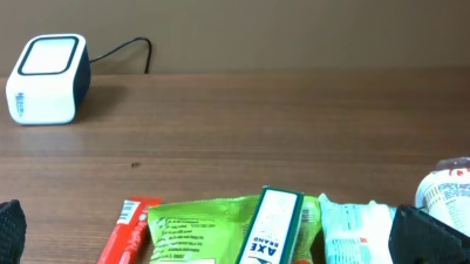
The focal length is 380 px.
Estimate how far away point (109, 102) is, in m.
0.555
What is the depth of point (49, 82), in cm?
48.4
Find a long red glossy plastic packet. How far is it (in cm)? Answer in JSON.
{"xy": [134, 210], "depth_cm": 34.2}
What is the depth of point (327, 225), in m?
0.297
